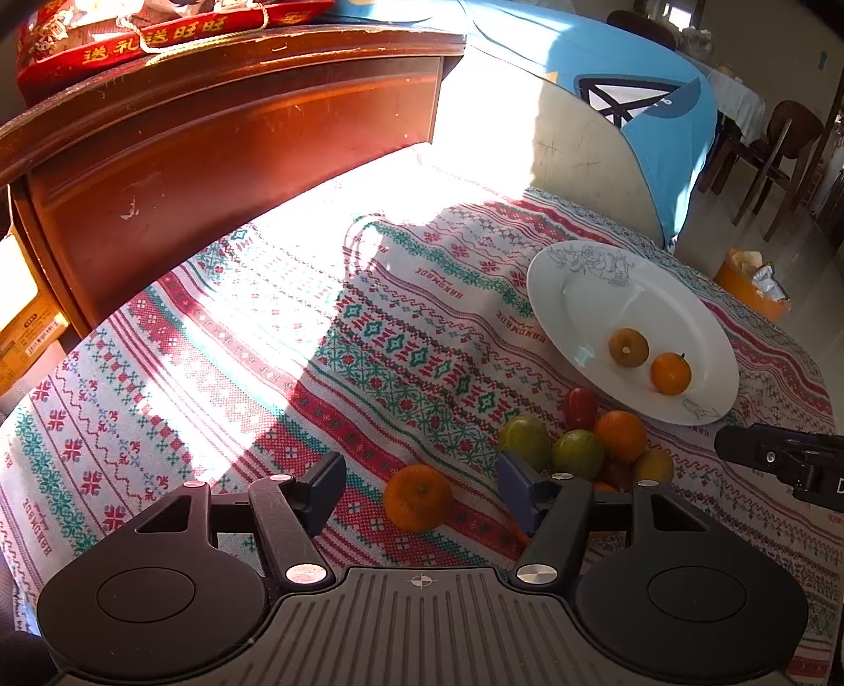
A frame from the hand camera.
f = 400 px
Q1. In terms of distance to the camera, which is greater: the orange at 417,494 or the yellow-green fruit at 523,437?
(A) the orange
(B) the yellow-green fruit
A1. (B)

Q2. I'm trying to tell which is farther from the camera, the brown fruit at 628,346 or the white plate.
(A) the white plate
(B) the brown fruit
A2. (A)

Q3. How long would a straight line from the white plate at 587,289 to the yellow-green fruit at 523,437 be?
(A) 176 millimeters
(B) 374 millimeters
A3. (A)

Q4. Report the point-to-point distance between the brown fruit at 628,346 and the orange at 417,494.
(A) 319 millimeters
(B) 588 millimeters
(C) 173 millimeters
A4. (C)

Q5. Ignore everything else; how wide is the orange at 417,494?
(A) 55 millimeters
(B) 97 millimeters
(C) 31 millimeters
A5. (C)

